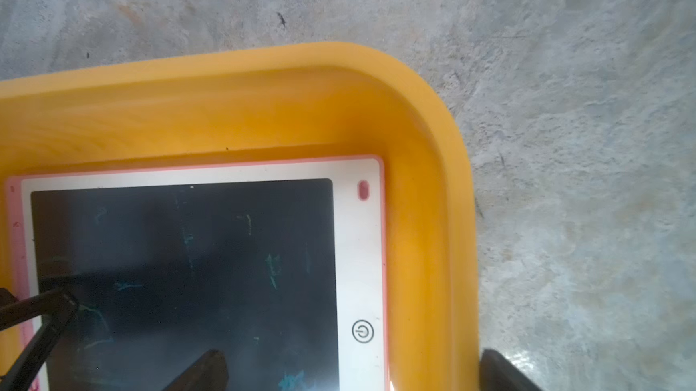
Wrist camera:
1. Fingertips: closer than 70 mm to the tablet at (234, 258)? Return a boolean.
False
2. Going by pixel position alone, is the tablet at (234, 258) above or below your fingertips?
Above
